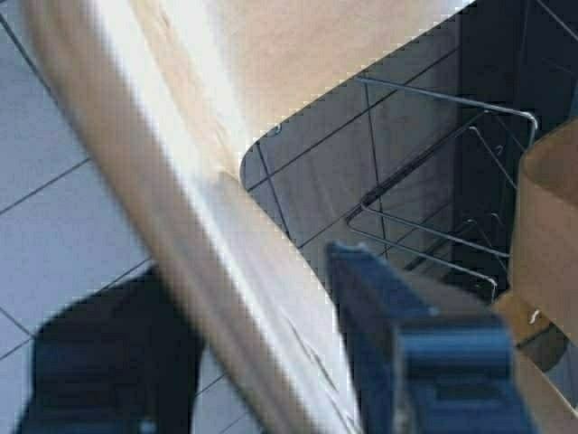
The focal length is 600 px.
range to point (546,158):
107 centimetres.
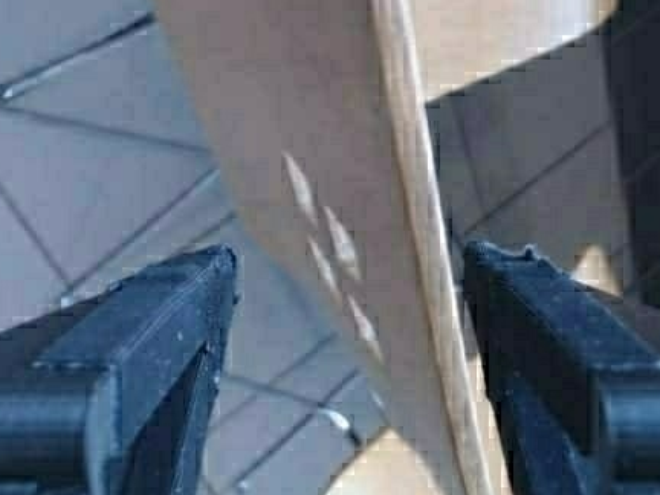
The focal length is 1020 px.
range to point (199,147):
116 centimetres.
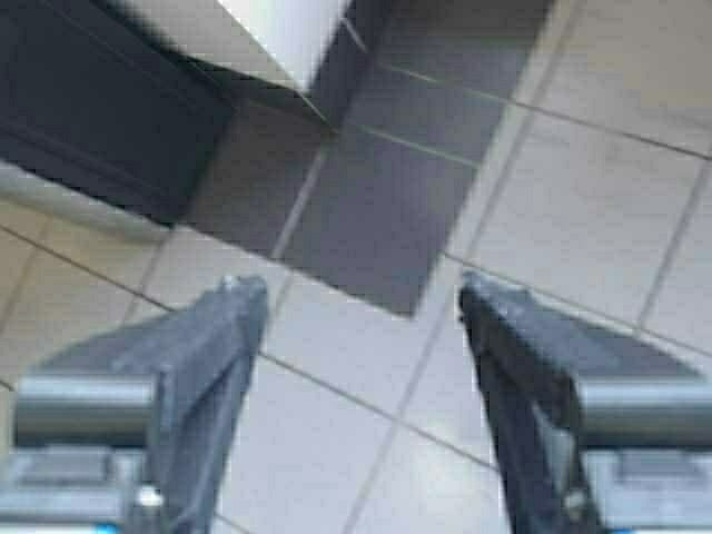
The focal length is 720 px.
range to point (640,277):
111 centimetres.
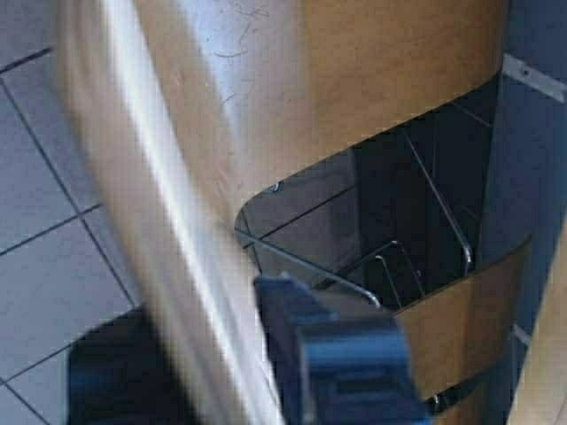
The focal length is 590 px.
range to point (42,269):
98 centimetres.
